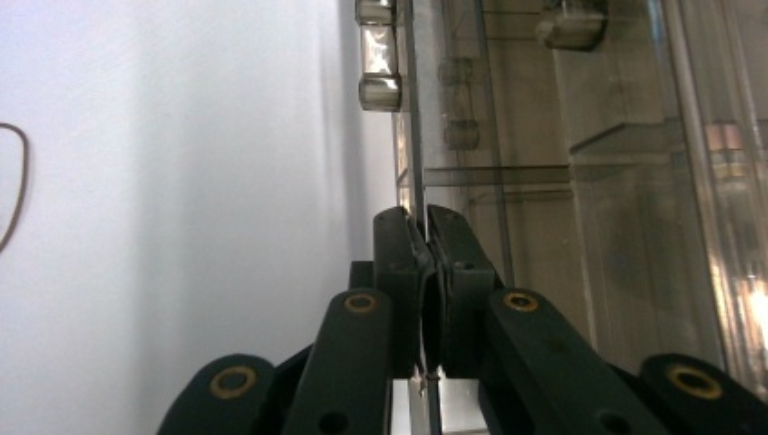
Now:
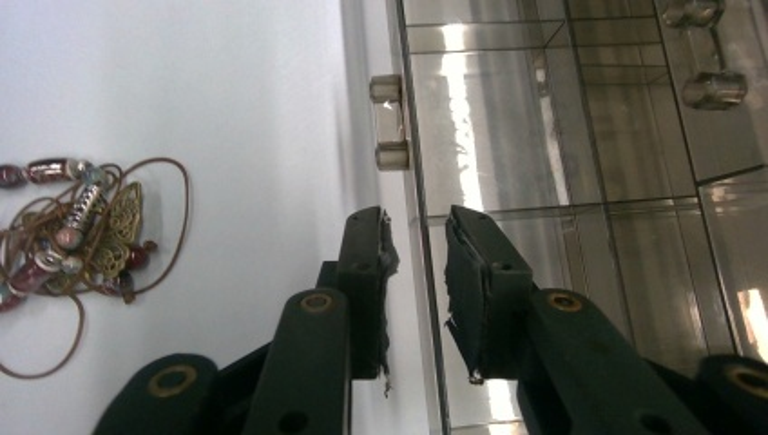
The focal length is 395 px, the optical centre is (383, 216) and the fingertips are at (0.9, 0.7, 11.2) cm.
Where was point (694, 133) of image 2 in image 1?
[564, 82]
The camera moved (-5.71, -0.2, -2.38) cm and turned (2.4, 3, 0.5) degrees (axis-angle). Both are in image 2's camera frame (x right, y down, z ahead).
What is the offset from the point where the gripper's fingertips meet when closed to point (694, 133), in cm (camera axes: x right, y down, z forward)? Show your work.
In image 1: (564, 82)
Lens distortion: small
Corrected for the turn = (564, 82) rotated by (-2.4, -3, -0.5) degrees = (536, 101)
Parallax in x = 536 − 694 = -158 px
Pixels from centre = 536 − 383 = 153 px
Depth = (focal length × move right − pixels from centre × move ahead) / parallax = (395 × (-5.71) − 153 × (-2.38)) / (-158) = (-2255.45 − (-364.14)) / (-158) = -1891.31 / (-158) = 12.0 cm
Right of the camera ≈ 9.6 cm
Down from the camera ≈ -2.6 cm
Offset = (right, down, depth) − fingertips = (9.6, -2.6, 12.0) − (0.9, 0.7, 11.2) = (8.7, -3.3, 0.8) cm
Between the fingers? no
